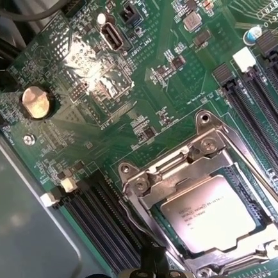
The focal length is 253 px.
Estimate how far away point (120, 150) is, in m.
0.158
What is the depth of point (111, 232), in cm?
17.4
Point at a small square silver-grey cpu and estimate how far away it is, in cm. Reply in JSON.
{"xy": [216, 214], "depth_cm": 14.4}
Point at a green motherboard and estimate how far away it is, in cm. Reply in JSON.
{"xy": [101, 84], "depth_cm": 14.9}
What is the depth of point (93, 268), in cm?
18.5
